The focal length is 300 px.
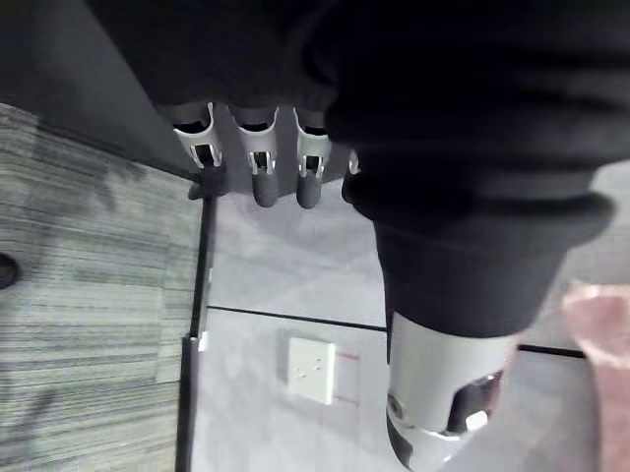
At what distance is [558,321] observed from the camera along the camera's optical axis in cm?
26.1

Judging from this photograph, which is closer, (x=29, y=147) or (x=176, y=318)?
(x=29, y=147)

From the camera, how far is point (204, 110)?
0.348 ft

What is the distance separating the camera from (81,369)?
0.54m

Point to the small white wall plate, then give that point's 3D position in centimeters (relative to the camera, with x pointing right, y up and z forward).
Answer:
(310, 369), at (-1.8, -19.3, 45.2)

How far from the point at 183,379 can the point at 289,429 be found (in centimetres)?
34.0

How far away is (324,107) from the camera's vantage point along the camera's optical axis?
0.225 ft

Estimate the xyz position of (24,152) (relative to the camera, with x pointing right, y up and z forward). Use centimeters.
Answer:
(-50.1, 15.1, 49.2)

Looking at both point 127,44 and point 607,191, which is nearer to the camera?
point 127,44

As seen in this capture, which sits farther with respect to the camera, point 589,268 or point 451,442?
point 589,268

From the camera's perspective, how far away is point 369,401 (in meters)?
0.38

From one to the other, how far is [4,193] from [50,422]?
39.5 cm

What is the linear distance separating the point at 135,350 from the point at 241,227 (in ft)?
1.09

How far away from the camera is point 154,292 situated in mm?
640

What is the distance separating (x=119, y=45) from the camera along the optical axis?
0.06m

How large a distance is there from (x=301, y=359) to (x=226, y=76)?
45.8cm

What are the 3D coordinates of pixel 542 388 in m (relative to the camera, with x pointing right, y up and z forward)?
(0.196, -0.130, 0.261)

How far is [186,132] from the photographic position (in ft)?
0.38
